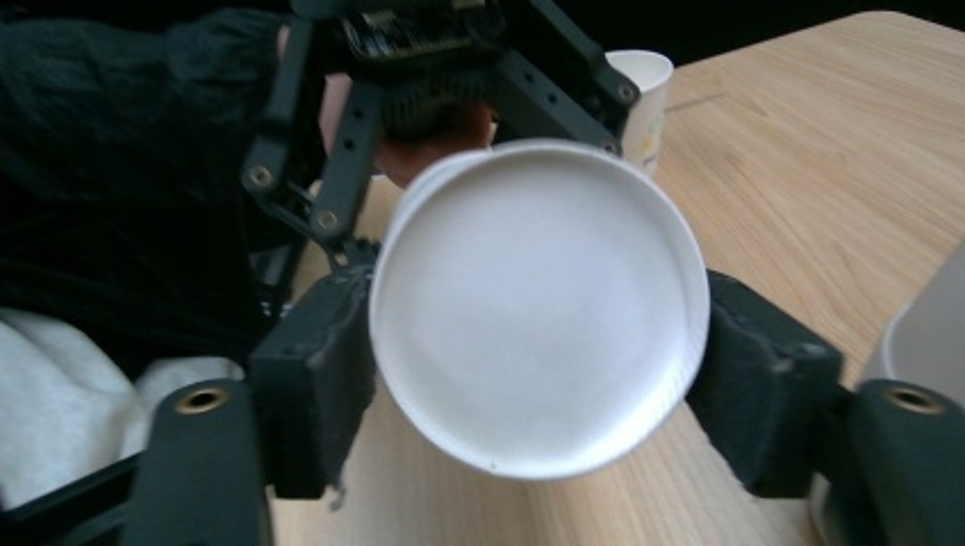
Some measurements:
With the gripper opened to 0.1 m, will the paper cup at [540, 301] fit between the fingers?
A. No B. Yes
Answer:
B
